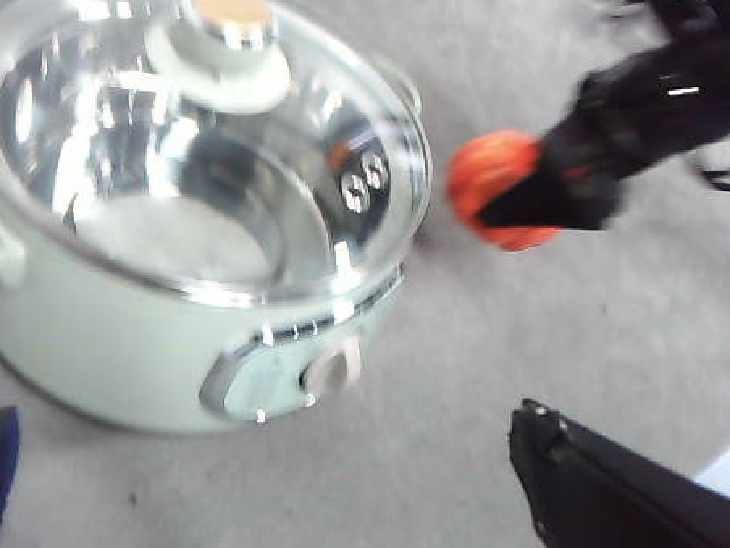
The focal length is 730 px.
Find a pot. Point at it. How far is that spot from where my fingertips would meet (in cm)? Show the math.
Where the fingertips would meet: pixel (268, 427), depth ≈ 13.3 cm
Pot: pixel (186, 180), depth ≈ 49.9 cm
Forward = object depth − fingertip depth = 49.9 − 13.3 = 36.6 cm
Right of the fingertips ≈ -5.6 cm
Down from the fingertips ≈ -9.4 cm
Total distance = √(forward² + right² + down²) = √(36.6² + (-5.6)² + (-9.4)²) = 38.2 cm
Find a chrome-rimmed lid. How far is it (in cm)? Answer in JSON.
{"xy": [233, 206], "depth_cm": 50.2}
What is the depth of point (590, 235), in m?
0.63
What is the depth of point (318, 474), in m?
0.42
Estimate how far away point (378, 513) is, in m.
0.42
